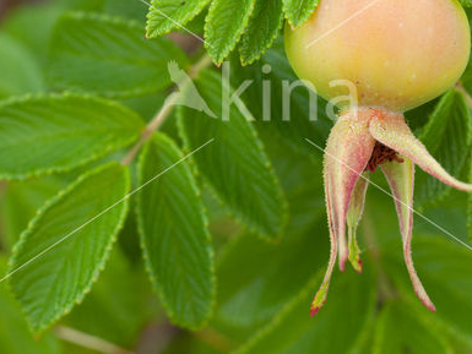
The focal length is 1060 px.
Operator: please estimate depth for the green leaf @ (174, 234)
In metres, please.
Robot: 0.161 metres.
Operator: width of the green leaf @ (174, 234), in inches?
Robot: 0.4 inches.
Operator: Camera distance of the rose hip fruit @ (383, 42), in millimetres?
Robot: 128 millimetres.
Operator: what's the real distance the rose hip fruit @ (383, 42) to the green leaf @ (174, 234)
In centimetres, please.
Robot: 5.1 centimetres.
